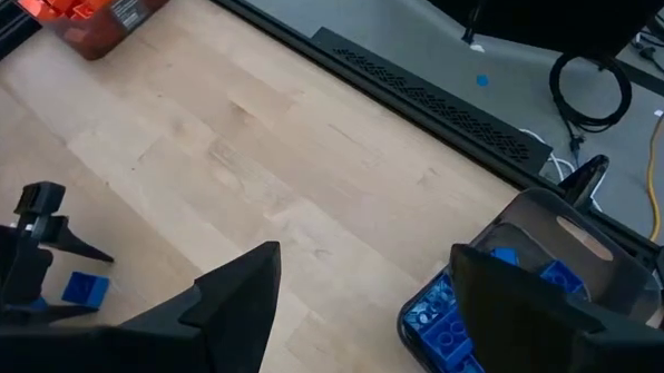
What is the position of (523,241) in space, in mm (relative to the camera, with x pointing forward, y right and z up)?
(389, 210, -60)

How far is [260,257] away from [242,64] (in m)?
0.48

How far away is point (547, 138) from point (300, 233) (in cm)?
126.5

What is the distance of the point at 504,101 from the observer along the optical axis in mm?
1405

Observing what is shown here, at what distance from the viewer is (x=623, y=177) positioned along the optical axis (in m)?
1.25

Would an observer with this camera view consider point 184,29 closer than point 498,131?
Yes

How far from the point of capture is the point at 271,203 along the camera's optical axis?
435 millimetres

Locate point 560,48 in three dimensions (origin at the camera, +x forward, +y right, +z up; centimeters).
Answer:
(139.3, 89.8, 54.1)

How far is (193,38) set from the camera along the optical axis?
0.54m

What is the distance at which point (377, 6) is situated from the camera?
1635 millimetres

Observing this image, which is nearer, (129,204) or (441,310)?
(441,310)

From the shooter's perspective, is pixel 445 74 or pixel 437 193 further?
pixel 445 74

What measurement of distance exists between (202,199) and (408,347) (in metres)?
0.29

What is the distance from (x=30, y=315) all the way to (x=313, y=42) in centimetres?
44.5

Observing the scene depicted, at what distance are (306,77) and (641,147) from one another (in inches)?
55.11

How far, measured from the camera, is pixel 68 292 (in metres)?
0.40

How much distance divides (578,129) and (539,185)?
1.18m

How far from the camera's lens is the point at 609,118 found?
1211mm

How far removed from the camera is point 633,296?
0.30 meters

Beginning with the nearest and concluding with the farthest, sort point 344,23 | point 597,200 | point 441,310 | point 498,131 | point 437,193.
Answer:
point 441,310, point 437,193, point 498,131, point 597,200, point 344,23

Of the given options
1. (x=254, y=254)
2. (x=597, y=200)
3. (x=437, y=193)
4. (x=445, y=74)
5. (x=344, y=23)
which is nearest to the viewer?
(x=254, y=254)

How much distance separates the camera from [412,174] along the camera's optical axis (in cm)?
43.2

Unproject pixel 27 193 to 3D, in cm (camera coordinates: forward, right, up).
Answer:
(36.4, -30.9, -0.7)
